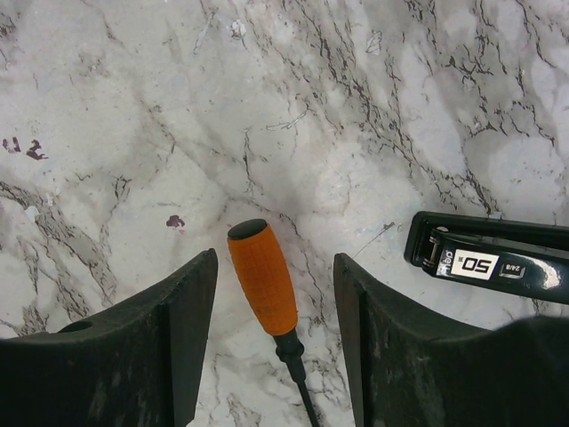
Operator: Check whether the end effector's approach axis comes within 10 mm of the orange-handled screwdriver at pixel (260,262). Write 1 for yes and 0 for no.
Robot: 0
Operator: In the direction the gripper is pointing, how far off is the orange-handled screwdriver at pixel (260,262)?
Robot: 12 mm
